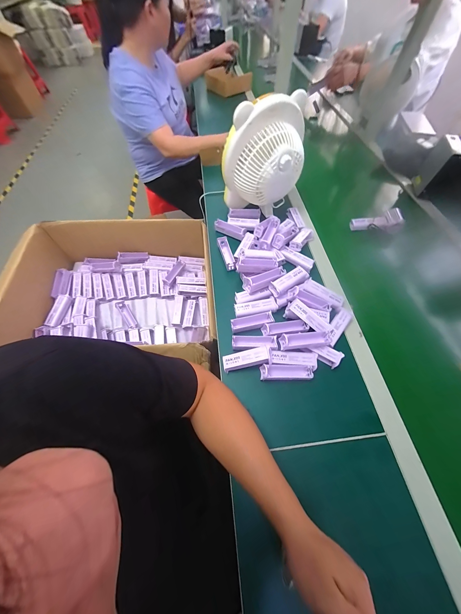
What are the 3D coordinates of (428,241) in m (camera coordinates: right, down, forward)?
(0.851, -0.281, 0.932)

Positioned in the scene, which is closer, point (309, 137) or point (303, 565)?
point (303, 565)

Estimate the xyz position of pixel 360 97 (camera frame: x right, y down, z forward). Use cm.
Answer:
(62.6, -101.0, 104.0)

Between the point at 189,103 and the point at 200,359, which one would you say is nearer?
the point at 200,359

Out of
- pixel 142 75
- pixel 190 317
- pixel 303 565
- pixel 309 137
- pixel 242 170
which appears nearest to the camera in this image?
pixel 303 565

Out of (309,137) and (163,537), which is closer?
(163,537)

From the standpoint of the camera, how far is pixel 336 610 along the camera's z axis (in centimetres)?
20.6

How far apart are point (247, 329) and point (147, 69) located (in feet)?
3.662

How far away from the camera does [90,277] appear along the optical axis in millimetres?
741

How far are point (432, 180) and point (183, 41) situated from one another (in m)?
1.999

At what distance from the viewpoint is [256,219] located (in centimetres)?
68.1

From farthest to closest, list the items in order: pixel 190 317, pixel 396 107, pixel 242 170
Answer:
pixel 396 107, pixel 190 317, pixel 242 170

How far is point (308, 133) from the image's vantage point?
129.0 cm

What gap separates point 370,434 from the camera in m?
0.408

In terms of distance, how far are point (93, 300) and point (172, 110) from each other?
0.924m

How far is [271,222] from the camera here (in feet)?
2.059

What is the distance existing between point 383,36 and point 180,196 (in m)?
1.496

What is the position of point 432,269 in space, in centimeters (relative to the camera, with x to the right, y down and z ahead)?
(90.9, -16.9, 97.1)

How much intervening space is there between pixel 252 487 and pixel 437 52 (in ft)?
6.204

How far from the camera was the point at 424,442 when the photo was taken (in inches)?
43.45

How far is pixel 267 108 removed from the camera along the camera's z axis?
502 millimetres

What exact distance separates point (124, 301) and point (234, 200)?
486 millimetres

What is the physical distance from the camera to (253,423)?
1.235 ft
